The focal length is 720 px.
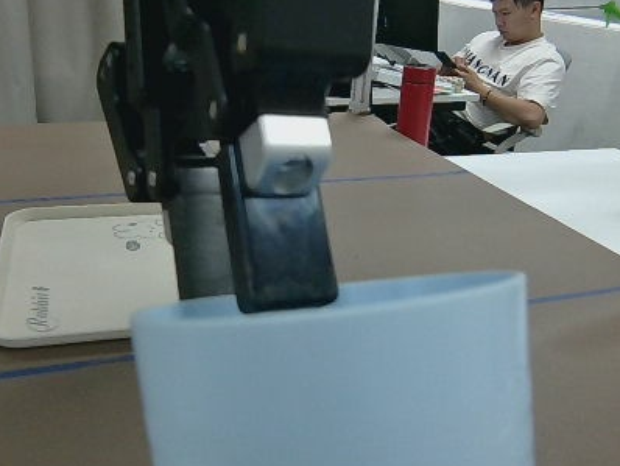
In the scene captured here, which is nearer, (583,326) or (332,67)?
(332,67)

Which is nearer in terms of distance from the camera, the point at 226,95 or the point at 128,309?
the point at 226,95

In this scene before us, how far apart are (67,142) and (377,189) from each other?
0.521 metres

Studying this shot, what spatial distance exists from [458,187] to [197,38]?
95.9 centimetres

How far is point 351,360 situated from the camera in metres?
0.123

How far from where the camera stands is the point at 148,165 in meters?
0.227

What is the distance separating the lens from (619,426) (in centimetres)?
57.5

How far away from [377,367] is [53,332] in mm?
569

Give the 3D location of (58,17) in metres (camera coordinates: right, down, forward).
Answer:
(-0.636, -0.543, 1.771)

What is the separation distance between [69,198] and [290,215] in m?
0.857

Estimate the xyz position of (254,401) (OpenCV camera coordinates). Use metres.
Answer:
(-0.010, 0.029, 0.125)

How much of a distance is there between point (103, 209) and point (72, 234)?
6.8 cm

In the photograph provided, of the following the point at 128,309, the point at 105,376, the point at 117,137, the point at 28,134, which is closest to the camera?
the point at 117,137

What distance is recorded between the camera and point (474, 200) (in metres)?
1.047

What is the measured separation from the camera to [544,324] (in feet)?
2.355

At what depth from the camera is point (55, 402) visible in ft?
1.811

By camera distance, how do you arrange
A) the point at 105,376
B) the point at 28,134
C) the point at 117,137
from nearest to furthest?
the point at 117,137 → the point at 105,376 → the point at 28,134

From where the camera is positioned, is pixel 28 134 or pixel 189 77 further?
pixel 28 134

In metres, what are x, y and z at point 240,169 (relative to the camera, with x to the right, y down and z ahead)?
(-0.015, -0.014, 0.154)

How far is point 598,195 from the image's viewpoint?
1.433 m

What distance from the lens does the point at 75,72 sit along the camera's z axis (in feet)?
6.028

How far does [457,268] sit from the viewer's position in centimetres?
82.3

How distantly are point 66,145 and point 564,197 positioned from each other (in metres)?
0.934
